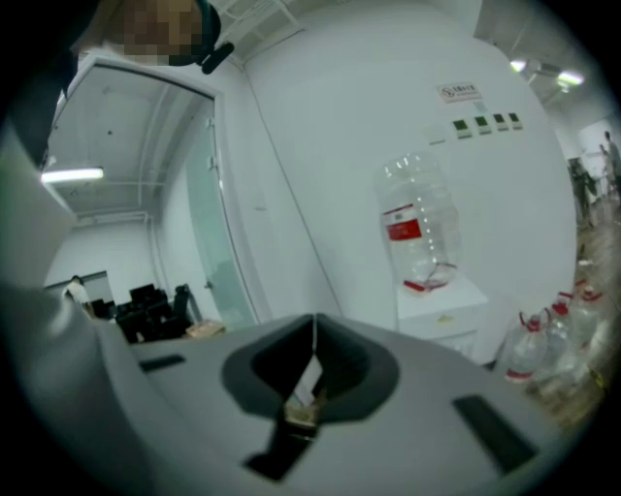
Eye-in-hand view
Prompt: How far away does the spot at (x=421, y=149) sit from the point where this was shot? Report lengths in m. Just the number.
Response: 0.49

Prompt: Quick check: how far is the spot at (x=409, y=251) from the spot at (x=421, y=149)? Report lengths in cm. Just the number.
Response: 47

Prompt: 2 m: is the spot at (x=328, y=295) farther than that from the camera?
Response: no

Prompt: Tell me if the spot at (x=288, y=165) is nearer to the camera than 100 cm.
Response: yes

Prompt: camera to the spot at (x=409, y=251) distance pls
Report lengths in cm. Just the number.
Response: 43

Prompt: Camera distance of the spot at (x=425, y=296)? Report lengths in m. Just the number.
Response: 0.40

